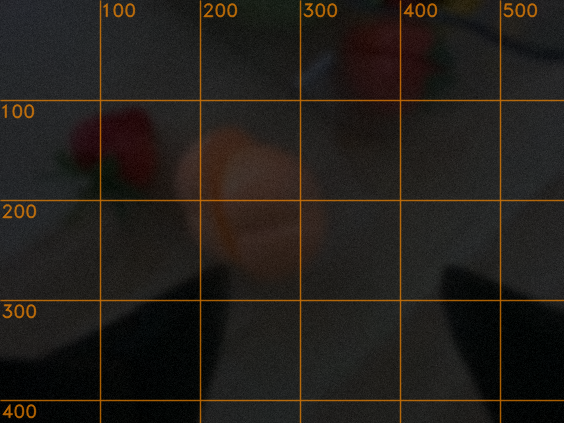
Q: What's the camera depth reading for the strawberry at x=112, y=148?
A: Close to 14.6 cm.
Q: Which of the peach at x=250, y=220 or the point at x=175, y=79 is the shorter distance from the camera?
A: The peach at x=250, y=220, by the look of it.
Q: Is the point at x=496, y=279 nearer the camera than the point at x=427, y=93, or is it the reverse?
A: Should be the point at x=427, y=93.
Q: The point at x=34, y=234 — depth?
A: It's 16.7 cm away.
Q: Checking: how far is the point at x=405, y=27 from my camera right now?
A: Estimated at 14.6 cm.
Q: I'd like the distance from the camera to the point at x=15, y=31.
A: Looks like 17.2 cm.
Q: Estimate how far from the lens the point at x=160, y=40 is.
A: Looks like 17.7 cm.
